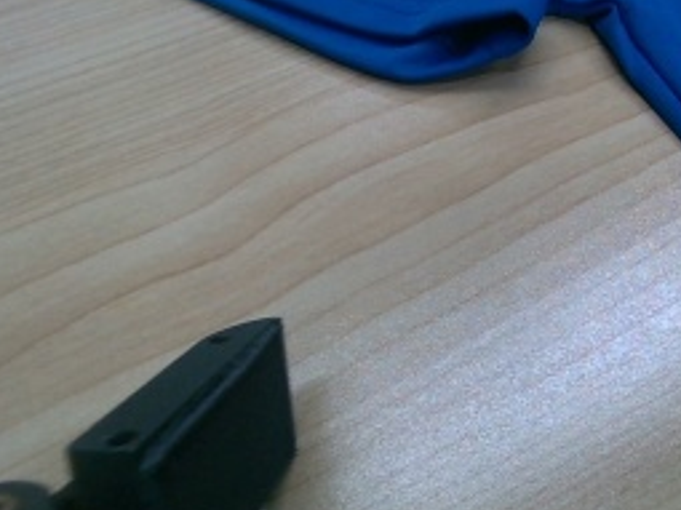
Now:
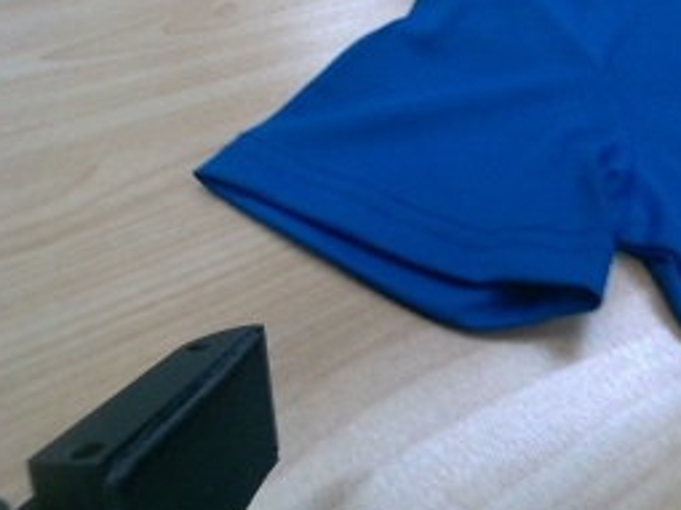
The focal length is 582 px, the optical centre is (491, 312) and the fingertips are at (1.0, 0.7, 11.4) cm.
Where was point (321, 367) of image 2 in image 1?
[256, 117]
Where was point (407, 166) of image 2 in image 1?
out of view
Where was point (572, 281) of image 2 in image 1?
[503, 8]
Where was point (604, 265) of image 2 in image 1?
[538, 2]
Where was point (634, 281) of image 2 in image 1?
[577, 44]
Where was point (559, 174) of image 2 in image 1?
out of view
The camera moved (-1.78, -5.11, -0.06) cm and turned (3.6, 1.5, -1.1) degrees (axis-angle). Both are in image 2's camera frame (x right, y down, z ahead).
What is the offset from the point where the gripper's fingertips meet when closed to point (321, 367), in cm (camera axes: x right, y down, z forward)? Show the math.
In image 1: (256, 117)
Lens distortion: small
Corrected for the turn = (256, 117) rotated by (-3.6, -1.5, 1.1) degrees = (246, 150)
Shift in y = 150 - 367 = -217 px
Pixels from centre = 150 - 312 = -162 px
Depth = (focal length × move down - pixels from centre × move ahead) / shift = (582 × (-5.11) - (-162) × (-0.06)) / (-217) = (-2974.02 - 9.72) / (-217) = -2983.74 / (-217) = 13.7 cm
Right of the camera = (x - centre x) × depth / focal length = (321 - 491) × 13.7 / 582 = -4.0 cm
Down from the camera = (y - centre y) × depth / focal length = (367 - 312) × 13.7 / 582 = 1.3 cm
Offset = (right, down, depth) - fingertips = (-4.0, 1.3, 13.7) - (1.0, 0.7, 11.4) = (-5.0, 0.6, 2.3) cm
Would the fingertips close on that exact spot? no
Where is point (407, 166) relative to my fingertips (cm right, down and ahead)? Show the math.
In image 1: out of view, so can't triangulate
Estimated depth ≈ 17.0 cm
Right of the camera = (x - centre x) × depth / focal length = (407 - 491) × 17.0 / 582 = -2.5 cm
Down from the camera = (y - centre y) × depth / focal length = (166 - 312) × 17.0 / 582 = -4.3 cm
Offset = (right, down, depth) - fingertips = (-2.5, -4.3, 17.0) - (1.0, 0.7, 11.4) = (-3.5, -5.0, 5.6) cm
Would the fingertips close on that exact spot? no
